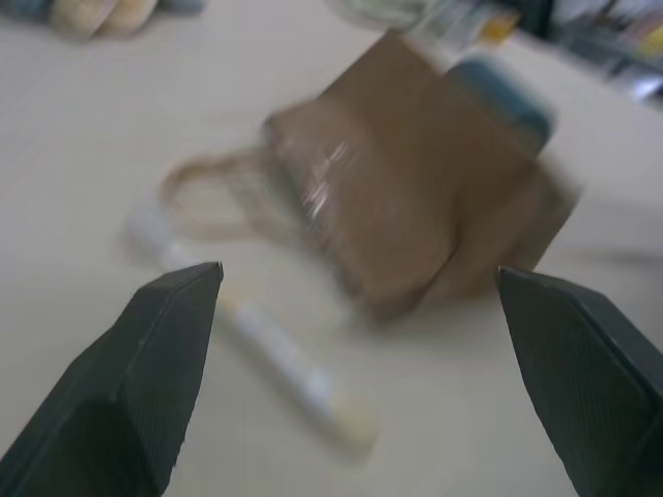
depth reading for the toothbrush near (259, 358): 18 centimeters
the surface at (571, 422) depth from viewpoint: 7 centimeters
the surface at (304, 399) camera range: 18 centimeters
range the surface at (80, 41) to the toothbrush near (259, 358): 33 centimeters
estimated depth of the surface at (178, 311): 7 centimeters
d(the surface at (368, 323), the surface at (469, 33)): 64 centimeters
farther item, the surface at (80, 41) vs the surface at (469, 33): the surface at (469, 33)
